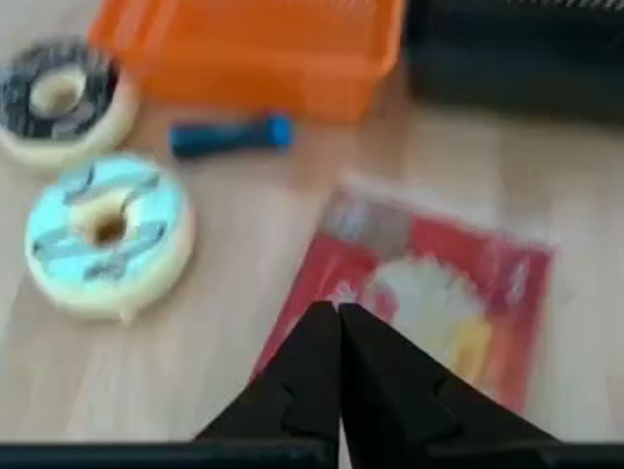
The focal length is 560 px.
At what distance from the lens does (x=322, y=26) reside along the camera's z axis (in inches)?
13.17

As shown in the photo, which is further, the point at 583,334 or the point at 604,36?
the point at 604,36

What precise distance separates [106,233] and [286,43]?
0.16m

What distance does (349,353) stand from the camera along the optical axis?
0.09m

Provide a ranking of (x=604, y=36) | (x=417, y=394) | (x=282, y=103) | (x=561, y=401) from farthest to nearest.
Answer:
(x=604, y=36), (x=282, y=103), (x=561, y=401), (x=417, y=394)

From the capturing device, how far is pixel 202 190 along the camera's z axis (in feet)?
0.96

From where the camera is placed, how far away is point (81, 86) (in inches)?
11.54

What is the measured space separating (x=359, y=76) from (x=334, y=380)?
0.20 m

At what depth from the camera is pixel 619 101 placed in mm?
266

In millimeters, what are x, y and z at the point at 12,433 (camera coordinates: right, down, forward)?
(-137, 91, 245)

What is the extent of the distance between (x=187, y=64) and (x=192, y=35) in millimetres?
81

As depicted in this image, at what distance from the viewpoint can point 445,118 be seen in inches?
12.10

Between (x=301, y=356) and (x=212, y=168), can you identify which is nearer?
(x=301, y=356)

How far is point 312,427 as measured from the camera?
0.203 feet

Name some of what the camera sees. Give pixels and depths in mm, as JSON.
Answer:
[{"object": "red snack packet", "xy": [431, 296], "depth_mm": 262}]

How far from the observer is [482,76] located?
0.878ft

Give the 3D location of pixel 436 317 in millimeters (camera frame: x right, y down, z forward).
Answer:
(57, 38, 257)

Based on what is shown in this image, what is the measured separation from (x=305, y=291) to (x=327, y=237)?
31 millimetres
